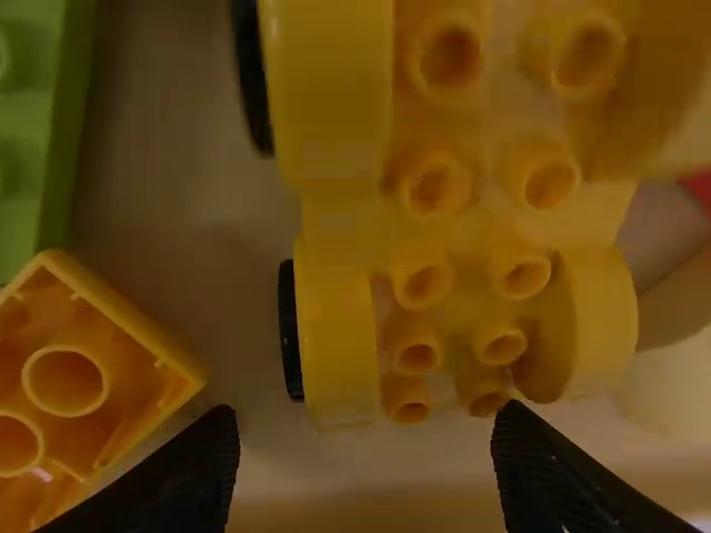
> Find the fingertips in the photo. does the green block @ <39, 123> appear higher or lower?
Higher.
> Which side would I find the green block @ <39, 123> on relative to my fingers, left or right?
Left.
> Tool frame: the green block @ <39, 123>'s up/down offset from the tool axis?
Up 64 millimetres.
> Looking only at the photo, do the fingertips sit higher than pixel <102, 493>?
Yes.
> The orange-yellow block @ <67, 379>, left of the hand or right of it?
Left.
